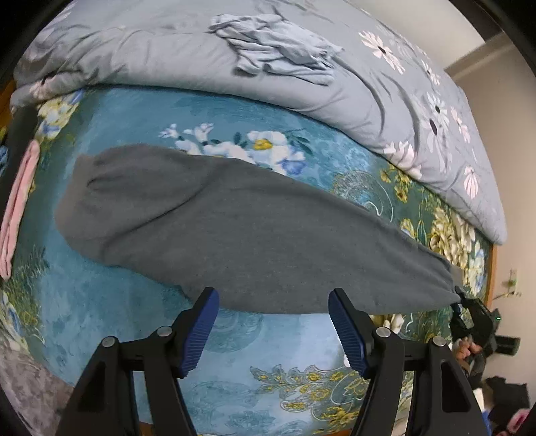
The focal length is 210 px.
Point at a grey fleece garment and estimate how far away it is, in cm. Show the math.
Pixel: (237, 227)
Edges: (237, 309), (285, 176)
Apparent span = √((285 - 237)² + (309 - 176)²) = 141 px
Actual span ≈ 20.1 cm
Depth = focal length × actual span / apparent span = 210 × 20.1 / 141 = 29.9 cm
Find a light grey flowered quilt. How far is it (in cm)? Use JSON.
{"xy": [388, 97], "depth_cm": 33.8}
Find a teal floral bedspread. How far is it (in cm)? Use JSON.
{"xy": [268, 374], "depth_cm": 26.8}
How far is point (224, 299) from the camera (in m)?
0.266
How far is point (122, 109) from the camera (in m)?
0.253
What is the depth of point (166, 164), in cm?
26.6
